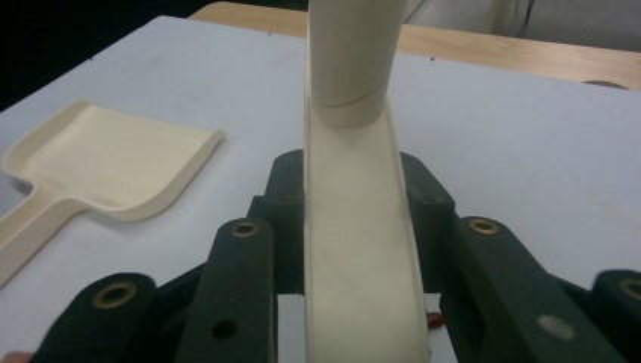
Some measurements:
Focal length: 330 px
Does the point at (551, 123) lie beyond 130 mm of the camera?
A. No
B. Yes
B
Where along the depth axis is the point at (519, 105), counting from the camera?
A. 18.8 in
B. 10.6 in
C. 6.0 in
B
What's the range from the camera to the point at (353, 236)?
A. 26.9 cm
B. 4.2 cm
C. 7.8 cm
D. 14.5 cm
C
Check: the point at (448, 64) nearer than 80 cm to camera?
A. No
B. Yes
B
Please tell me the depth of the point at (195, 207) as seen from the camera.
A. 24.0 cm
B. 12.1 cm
A
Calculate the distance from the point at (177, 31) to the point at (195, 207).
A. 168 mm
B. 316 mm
B
